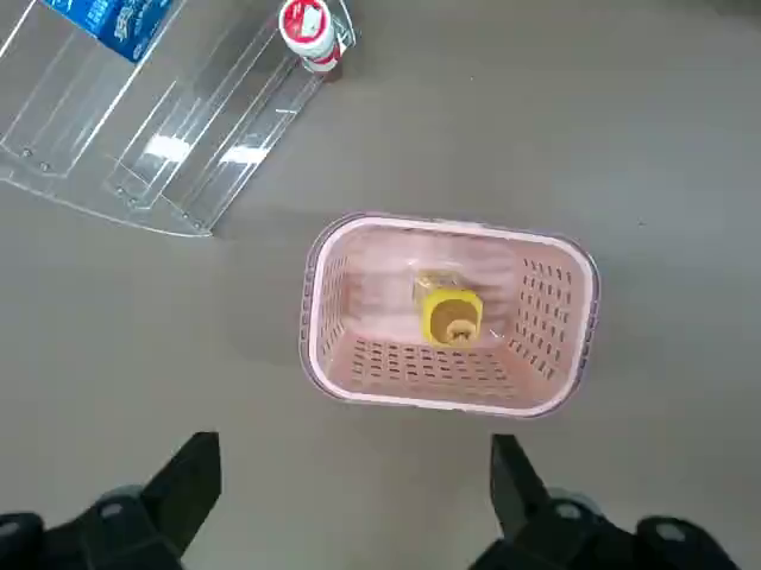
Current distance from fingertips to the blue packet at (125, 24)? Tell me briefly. Roughly 38.5 centimeters.
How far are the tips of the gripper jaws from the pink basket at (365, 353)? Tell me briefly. Around 44.4 centimeters, I'd say.
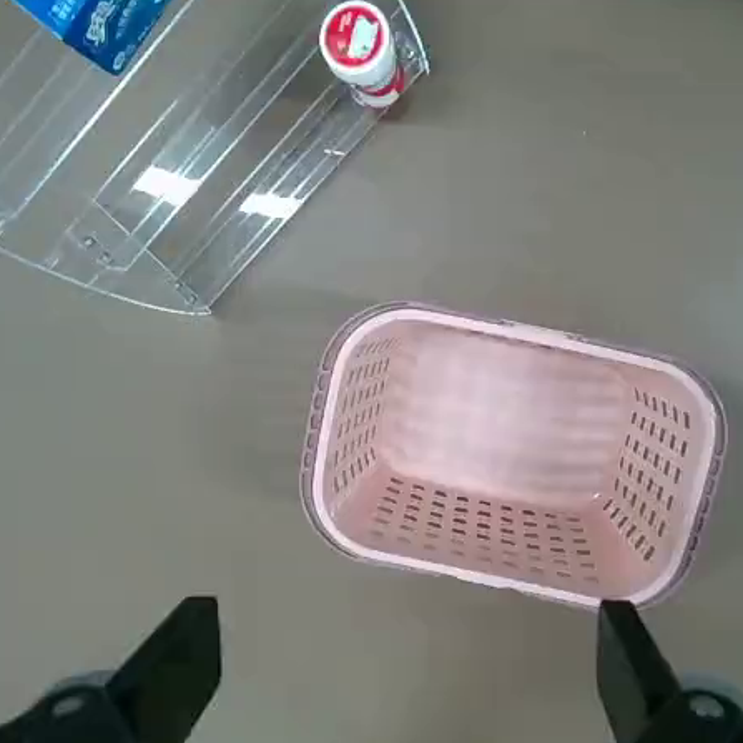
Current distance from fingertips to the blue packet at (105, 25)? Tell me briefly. Roughly 40.5 centimeters.
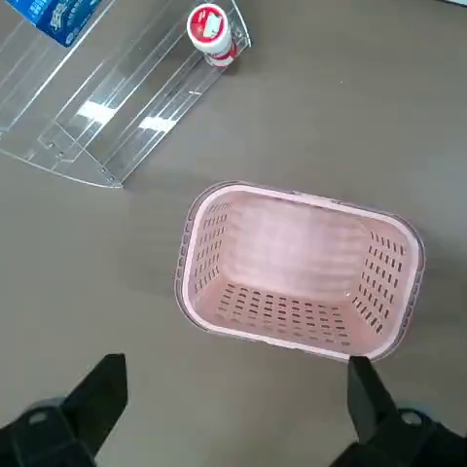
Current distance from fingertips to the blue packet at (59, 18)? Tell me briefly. Roughly 40.4 centimeters.
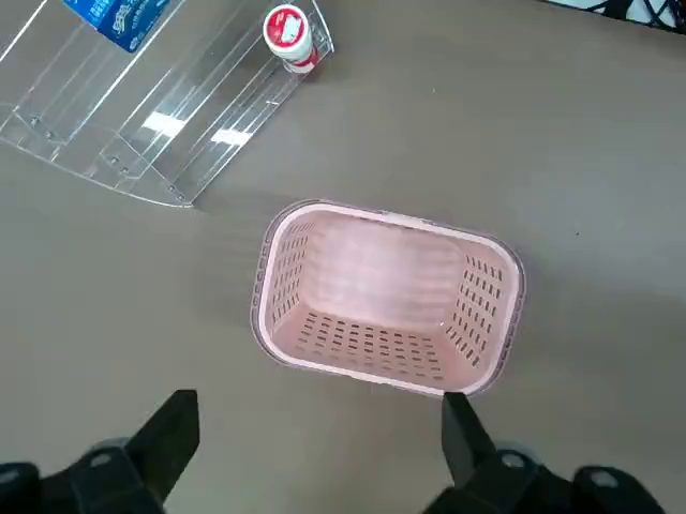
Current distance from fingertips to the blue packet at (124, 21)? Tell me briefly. Roughly 40.4 centimeters.
